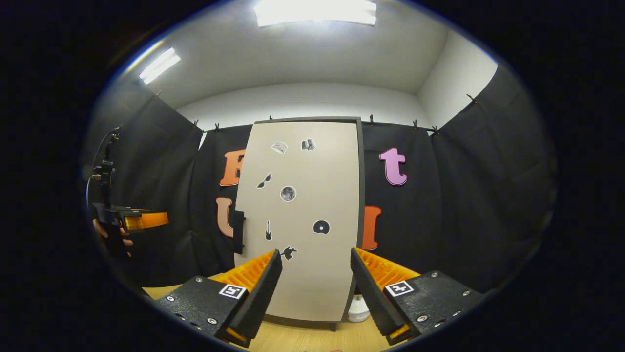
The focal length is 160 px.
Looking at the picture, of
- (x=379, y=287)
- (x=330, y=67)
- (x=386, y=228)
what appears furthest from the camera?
(x=330, y=67)

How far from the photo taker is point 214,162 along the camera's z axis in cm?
105.1

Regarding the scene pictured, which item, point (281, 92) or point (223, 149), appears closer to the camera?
point (223, 149)

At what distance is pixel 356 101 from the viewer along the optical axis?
1.86 metres

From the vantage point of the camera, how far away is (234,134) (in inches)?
44.13

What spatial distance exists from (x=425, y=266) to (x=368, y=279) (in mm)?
1085

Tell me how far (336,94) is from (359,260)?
2344 mm

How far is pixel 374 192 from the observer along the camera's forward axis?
0.95 m

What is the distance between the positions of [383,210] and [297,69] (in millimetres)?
2237

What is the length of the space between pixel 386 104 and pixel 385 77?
51.4 cm

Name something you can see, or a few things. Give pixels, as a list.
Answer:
- cabinet door (302, 220)

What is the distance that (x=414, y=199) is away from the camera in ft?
2.86

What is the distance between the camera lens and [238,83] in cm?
178.7

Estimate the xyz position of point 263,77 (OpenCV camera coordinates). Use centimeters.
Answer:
(-74.1, -171.1, 176.2)

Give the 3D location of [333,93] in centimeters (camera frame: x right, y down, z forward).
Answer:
(28.0, -140.8, 192.0)

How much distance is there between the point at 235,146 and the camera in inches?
42.09

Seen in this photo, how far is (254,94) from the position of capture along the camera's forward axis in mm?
1876
